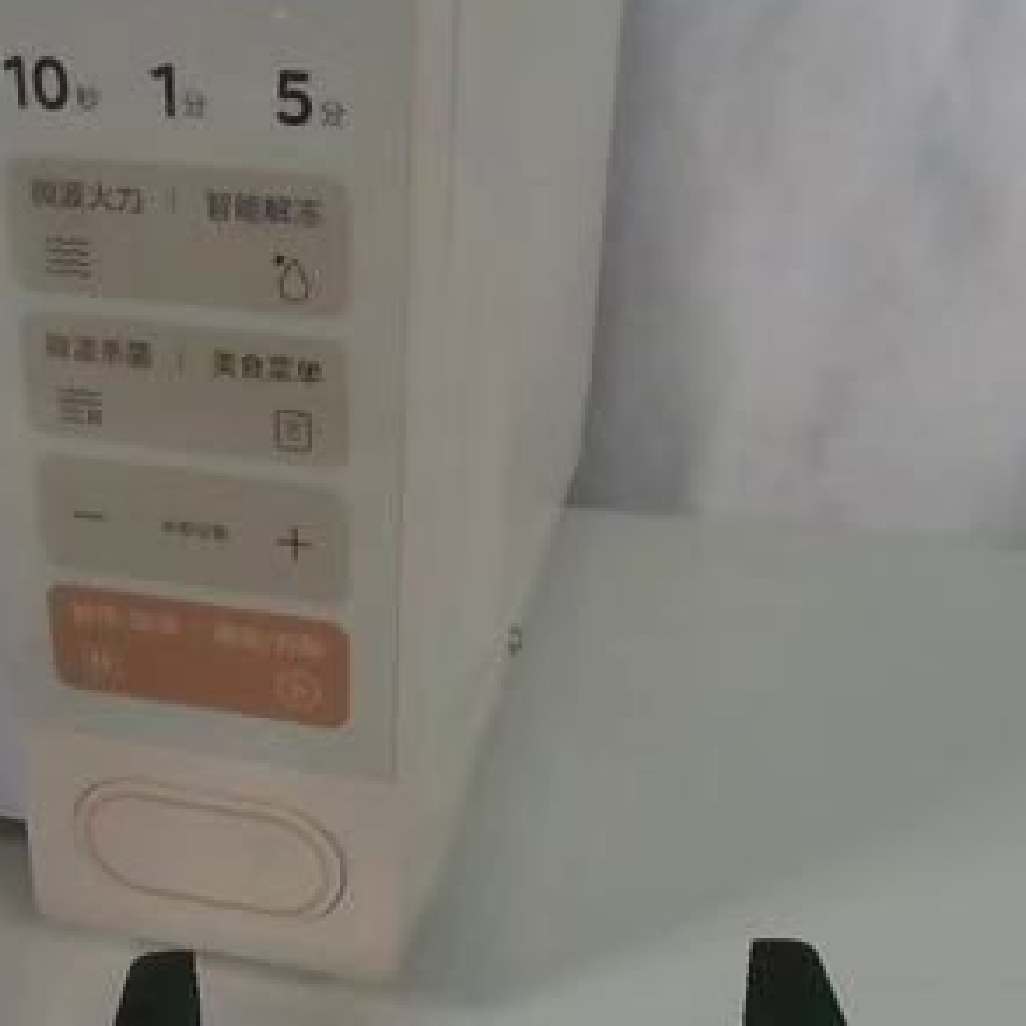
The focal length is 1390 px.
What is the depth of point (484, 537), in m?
0.31
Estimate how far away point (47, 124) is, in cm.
21.8
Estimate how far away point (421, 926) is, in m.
0.32
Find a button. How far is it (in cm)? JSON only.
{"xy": [173, 845], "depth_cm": 27.8}
